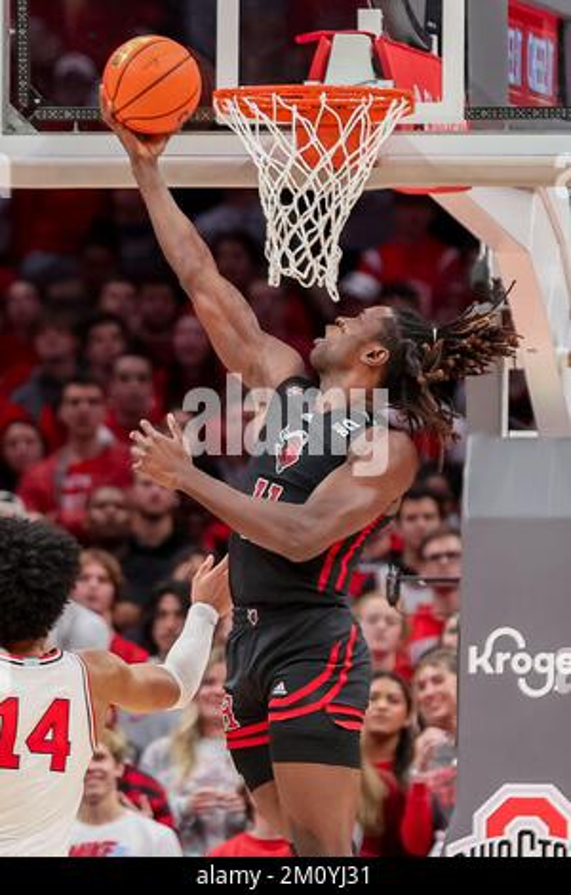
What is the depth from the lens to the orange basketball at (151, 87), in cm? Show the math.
Edge pixels: (151, 35), (151, 138)
Physical span across the line of sight ≈ 26.2 cm
Span in the image = 138 - 35 = 103 px
Focal length ≈ 4390 px
Depth = focal length · physical span / span in the image = 4390 · 26.2 / 103 = 1116.7 cm
